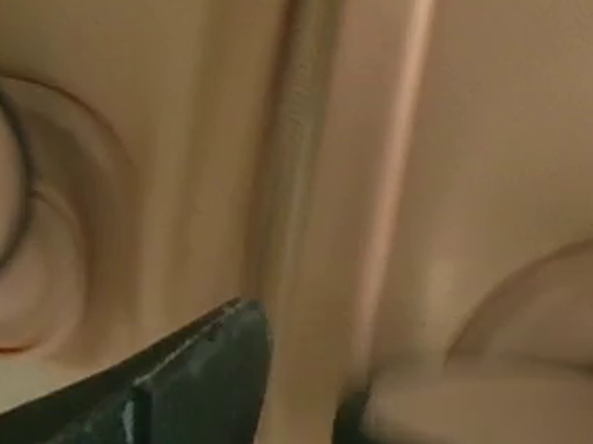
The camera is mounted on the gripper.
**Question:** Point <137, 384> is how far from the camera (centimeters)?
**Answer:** The distance between the lens and point <137, 384> is 10 centimeters.

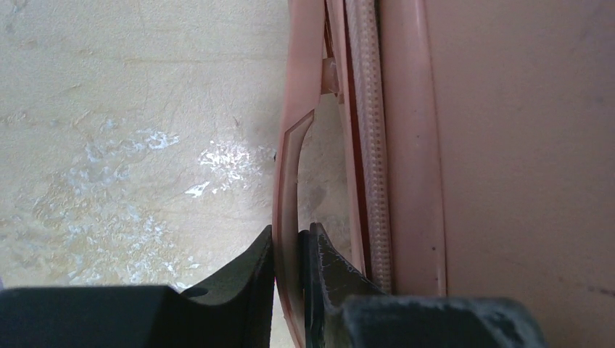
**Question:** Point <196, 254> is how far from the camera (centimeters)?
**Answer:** The distance between the lens and point <196, 254> is 20 centimeters.

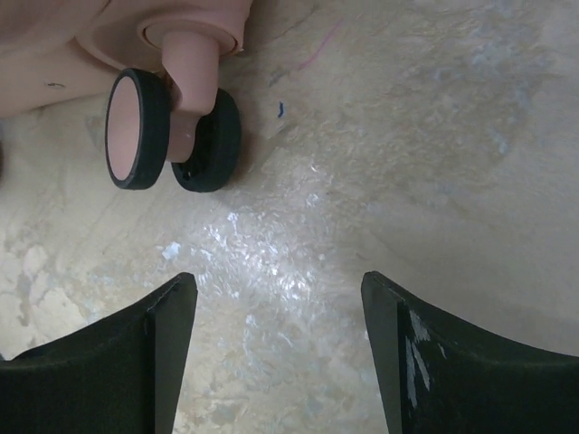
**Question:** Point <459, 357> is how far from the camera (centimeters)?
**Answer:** The distance between the lens and point <459, 357> is 7 centimeters.

